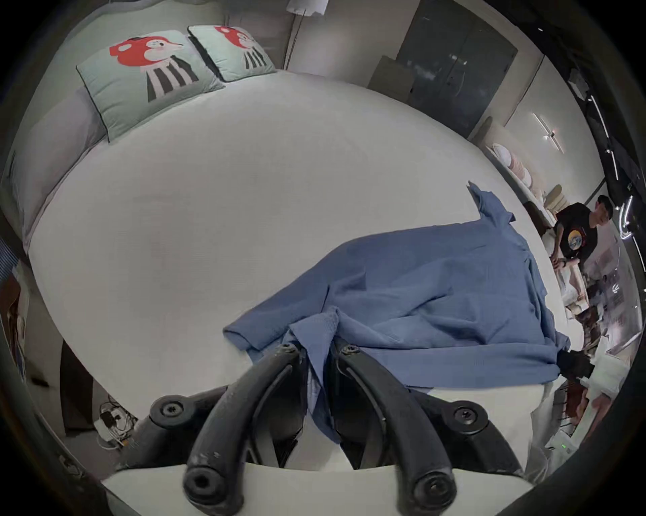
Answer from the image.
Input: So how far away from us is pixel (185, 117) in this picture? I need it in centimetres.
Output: About 26.4 cm.
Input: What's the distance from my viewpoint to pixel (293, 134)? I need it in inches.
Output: About 10.6 in.
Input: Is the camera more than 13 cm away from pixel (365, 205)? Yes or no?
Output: Yes.
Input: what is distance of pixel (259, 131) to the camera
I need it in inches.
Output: About 10.1 in.
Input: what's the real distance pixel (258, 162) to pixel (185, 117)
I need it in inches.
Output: About 11.3 in.
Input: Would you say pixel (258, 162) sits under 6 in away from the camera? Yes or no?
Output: No.
